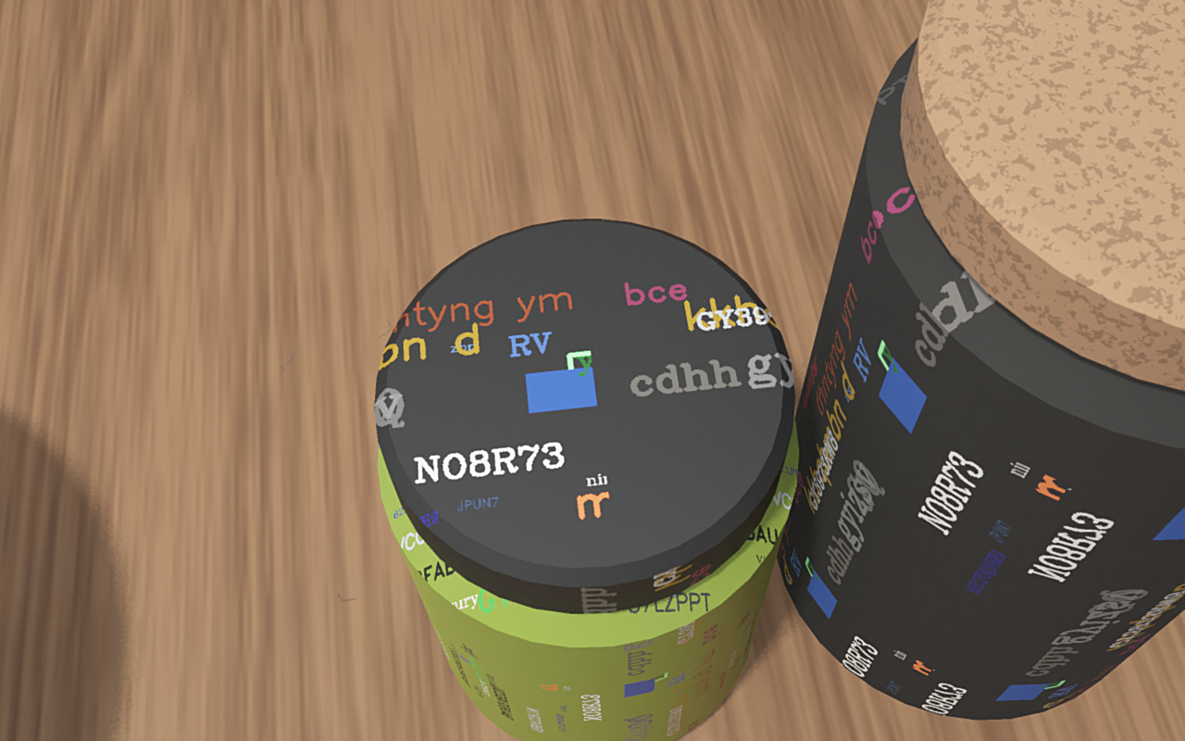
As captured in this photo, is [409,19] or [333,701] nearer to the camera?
[333,701]

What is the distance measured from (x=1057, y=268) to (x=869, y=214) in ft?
0.11

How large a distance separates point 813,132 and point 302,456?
159mm

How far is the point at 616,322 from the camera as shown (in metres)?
0.18

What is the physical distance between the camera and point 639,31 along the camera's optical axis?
349mm

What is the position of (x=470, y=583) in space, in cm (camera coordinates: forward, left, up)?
(18.0, 1.8, -3.1)

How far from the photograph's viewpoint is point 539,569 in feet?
0.54

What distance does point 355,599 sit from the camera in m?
0.27

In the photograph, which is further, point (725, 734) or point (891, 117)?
point (725, 734)

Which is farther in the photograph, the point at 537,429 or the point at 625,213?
the point at 625,213

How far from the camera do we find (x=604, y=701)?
204 mm

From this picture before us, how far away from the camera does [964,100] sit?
0.463ft

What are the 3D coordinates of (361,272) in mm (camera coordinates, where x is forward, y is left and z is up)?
(309, 59, 25)

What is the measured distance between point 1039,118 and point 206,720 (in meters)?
0.20

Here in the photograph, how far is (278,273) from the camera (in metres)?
0.31

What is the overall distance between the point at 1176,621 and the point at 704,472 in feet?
0.48

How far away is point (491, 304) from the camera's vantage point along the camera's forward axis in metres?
0.18
